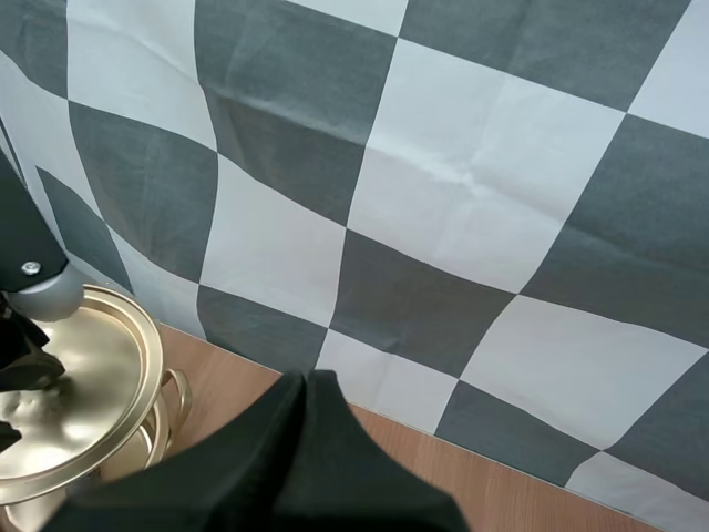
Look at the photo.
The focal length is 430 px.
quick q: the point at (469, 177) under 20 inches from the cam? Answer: Yes
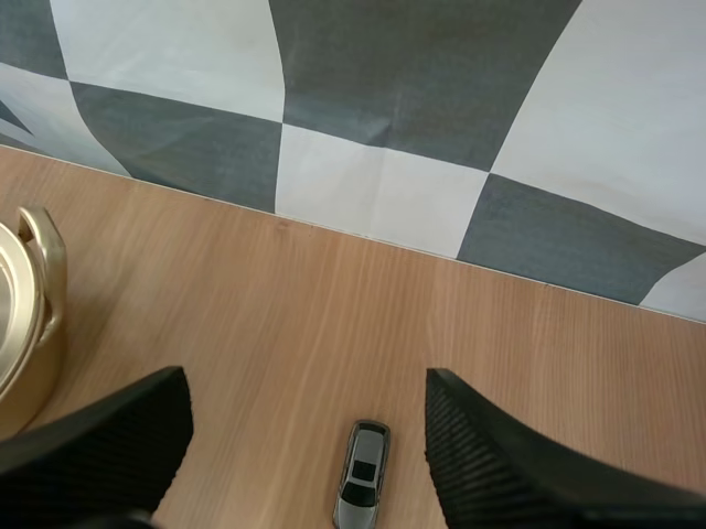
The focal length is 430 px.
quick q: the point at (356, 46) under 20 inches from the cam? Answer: Yes
